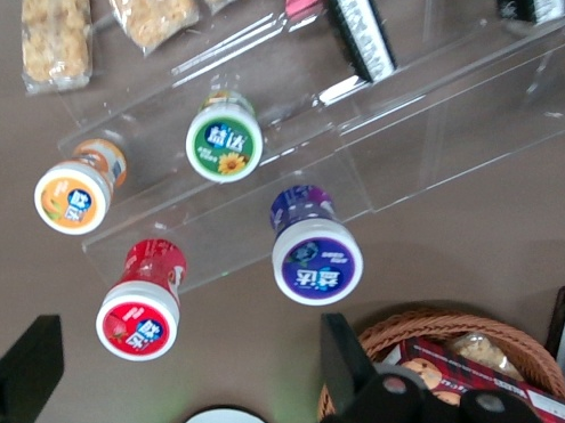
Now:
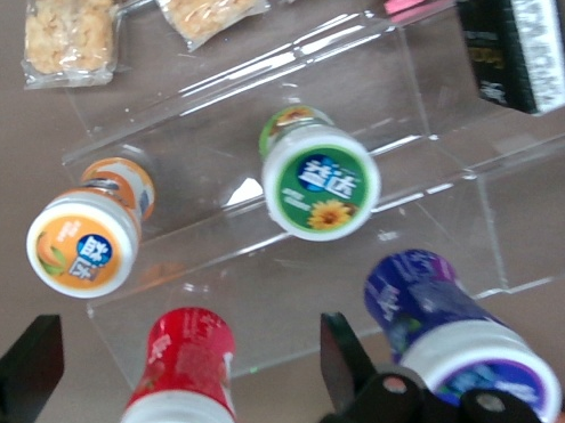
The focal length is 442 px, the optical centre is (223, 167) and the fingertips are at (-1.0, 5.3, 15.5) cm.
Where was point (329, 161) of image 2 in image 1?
[225, 126]
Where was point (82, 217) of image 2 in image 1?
[69, 178]
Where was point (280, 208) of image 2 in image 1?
[198, 161]
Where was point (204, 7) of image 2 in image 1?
[151, 22]
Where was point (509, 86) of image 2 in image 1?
[356, 64]
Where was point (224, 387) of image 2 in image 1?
[170, 282]
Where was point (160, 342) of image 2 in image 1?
[130, 260]
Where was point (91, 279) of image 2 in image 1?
[80, 221]
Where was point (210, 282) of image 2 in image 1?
[165, 220]
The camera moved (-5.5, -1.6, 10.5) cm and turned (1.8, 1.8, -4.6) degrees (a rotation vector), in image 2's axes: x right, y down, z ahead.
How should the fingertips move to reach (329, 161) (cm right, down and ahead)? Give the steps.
Same point in image 1: (225, 126)
Lens distortion: small
Corrected for the turn = (225, 126) rotated by (-1.8, -1.8, 4.6) degrees = (214, 140)
Parallax in x = 214 - 329 = -115 px
Pixels from centre = 214 - 223 = -9 px
Depth = (focal length * move right - pixels from centre * move ahead) / parallax = (442 * (-5.5) - (-9) * 10.5) / (-115) = (-2431 - (-94.5)) / (-115) = -2336.5 / (-115) = 20.3 cm
Right of the camera = (x - centre x) * depth / focal length = (329 - 223) * 20.3 / 442 = 4.9 cm
Down from the camera = (y - centre y) * depth / focal length = (161 - 167) * 20.3 / 442 = -0.3 cm
From the fingertips = (right, down, depth) - fingertips = (4.9, -0.3, 20.3) - (-1.0, 5.3, 15.5) = (5.9, -5.6, 4.8) cm
Would the fingertips close on that exact spot? no
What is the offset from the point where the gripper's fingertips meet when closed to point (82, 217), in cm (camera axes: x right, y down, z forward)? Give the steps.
Same point in image 1: (69, 178)
Lens distortion: small
Corrected for the turn = (69, 178) rotated by (-1.8, -1.8, 4.6) degrees = (52, 179)
Parallax in y = 179 - 217 = -38 px
Pixels from centre = 179 - 167 = 12 px
Depth = (focal length * move down - pixels from centre * move ahead) / parallax = (442 * (-1.6) - 12 * 10.5) / (-38) = (-707.2 - 126) / (-38) = -833.2 / (-38) = 21.9 cm
Right of the camera = (x - centre x) * depth / focal length = (82 - 223) * 21.9 / 442 = -7.0 cm
Down from the camera = (y - centre y) * depth / focal length = (217 - 167) * 21.9 / 442 = 2.5 cm
From the fingertips = (right, down, depth) - fingertips = (-7.0, 2.5, 21.9) - (-1.0, 5.3, 15.5) = (-6.0, -2.8, 6.4) cm
Would the fingertips close on that exact spot? no
